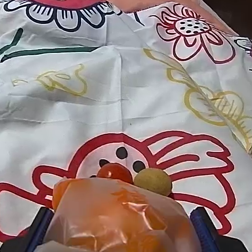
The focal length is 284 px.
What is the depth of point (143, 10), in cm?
62.1
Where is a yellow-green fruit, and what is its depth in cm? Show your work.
Position in the image: (153, 180)
Endpoints: (136, 174), (172, 186)
Size in pixels = sqrt((172 - 136)^2 + (186 - 174)^2) = 38 px
True size: about 2.9 cm
Depth = focal length * true size / size in pixels = 284 * 2.9 / 38 = 21.7 cm
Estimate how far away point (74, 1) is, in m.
0.443
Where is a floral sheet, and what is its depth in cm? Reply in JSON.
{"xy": [32, 98], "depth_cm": 24.5}
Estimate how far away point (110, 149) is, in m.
0.246
